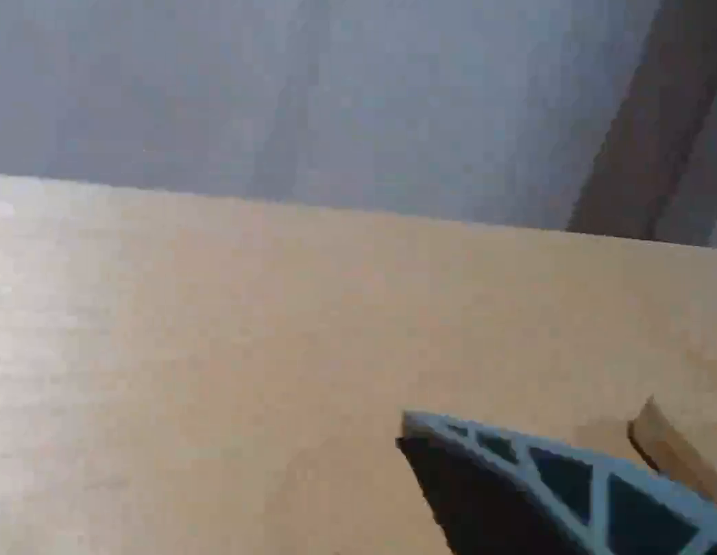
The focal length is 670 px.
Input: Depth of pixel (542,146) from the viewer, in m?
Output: 1.845 m
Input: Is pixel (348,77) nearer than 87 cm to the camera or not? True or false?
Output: false
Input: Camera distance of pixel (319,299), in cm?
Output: 26.1 cm
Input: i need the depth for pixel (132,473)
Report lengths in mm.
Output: 159 mm
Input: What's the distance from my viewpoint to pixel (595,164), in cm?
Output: 194.5 cm
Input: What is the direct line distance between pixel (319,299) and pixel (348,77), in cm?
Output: 114.8 cm
